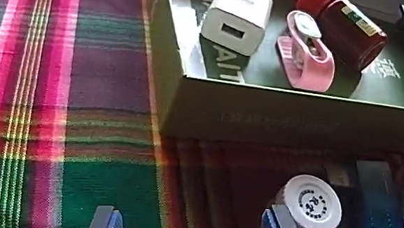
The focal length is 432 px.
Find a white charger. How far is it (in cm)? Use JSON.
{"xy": [236, 17], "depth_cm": 22.0}
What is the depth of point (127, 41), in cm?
21.8
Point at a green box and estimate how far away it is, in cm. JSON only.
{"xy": [302, 114], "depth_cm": 17.8}
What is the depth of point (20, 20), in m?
0.208
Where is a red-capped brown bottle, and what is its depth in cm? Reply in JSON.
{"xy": [342, 24], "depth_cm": 24.1}
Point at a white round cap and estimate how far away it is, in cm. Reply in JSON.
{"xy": [311, 205], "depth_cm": 15.8}
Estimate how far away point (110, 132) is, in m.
0.177
